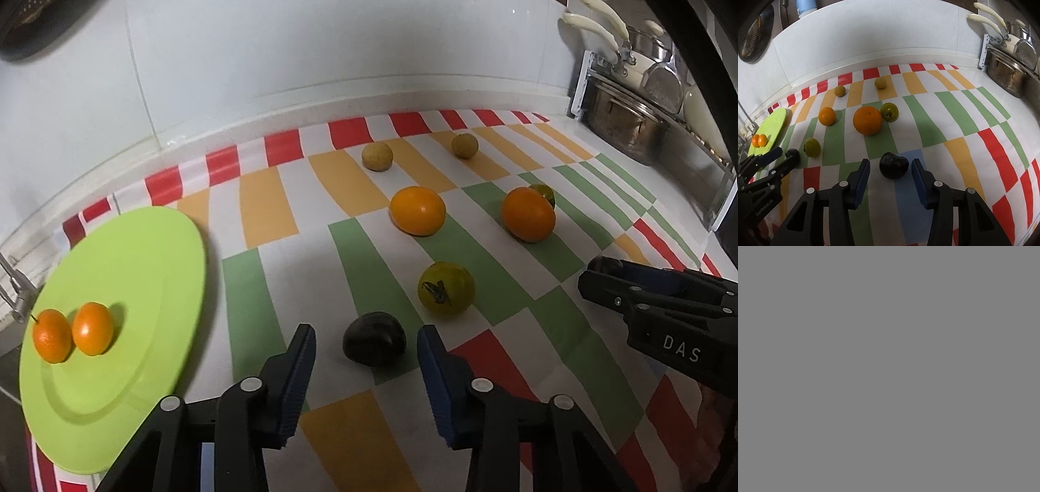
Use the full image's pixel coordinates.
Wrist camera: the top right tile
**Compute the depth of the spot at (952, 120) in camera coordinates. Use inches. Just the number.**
7

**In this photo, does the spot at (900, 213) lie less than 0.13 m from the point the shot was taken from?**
yep

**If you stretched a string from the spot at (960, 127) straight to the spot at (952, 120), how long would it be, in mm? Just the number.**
17

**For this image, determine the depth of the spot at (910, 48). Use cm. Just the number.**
28

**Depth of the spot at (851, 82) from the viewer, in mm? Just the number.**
282

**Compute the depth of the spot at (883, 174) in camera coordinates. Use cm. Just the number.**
11

